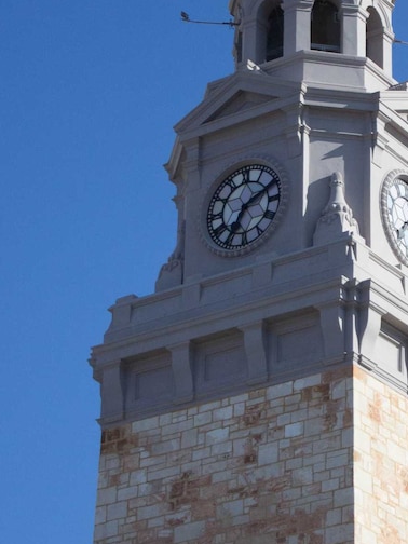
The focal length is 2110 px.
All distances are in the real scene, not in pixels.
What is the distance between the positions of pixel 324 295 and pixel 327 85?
6302 millimetres

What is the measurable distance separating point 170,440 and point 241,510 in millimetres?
2966

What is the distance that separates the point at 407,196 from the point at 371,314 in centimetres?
560

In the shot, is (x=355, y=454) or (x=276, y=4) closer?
(x=355, y=454)

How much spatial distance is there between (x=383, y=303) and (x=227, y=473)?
4.93 meters

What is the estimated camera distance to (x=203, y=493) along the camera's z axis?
4545 cm

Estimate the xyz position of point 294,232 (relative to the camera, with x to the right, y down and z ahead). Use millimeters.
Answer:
(2017, -881, 47231)

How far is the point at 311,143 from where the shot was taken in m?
48.4

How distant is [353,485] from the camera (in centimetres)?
4303

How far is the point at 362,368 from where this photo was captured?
44587 millimetres

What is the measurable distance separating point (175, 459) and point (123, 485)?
1.49m

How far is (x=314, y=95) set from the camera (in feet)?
160

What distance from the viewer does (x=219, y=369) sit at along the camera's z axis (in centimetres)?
4684

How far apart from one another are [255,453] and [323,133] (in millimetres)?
8070

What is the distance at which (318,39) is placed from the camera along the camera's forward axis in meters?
53.3

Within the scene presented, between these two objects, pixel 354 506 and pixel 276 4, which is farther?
pixel 276 4

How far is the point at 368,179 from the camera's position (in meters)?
47.9

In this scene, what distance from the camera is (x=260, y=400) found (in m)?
45.5

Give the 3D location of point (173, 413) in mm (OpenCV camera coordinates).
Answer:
(-681, 3152, 47066)

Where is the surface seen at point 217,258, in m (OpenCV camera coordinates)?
(0.31, -0.31, 48.60)
